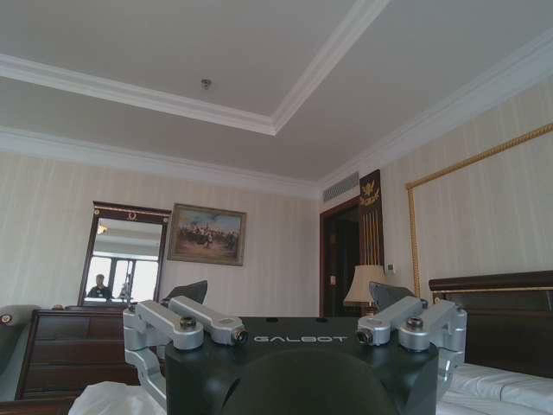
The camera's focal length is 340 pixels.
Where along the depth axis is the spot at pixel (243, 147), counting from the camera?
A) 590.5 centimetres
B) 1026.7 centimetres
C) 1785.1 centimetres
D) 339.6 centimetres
D) 339.6 centimetres

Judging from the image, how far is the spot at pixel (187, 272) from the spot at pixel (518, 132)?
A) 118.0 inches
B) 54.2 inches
A) 118.0 inches

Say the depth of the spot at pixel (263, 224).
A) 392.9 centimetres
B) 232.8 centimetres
A) 392.9 centimetres

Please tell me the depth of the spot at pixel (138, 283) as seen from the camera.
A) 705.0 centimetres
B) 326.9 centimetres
B) 326.9 centimetres

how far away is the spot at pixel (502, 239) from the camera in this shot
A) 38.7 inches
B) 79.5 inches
B) 79.5 inches

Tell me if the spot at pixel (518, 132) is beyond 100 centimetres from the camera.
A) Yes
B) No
A) Yes

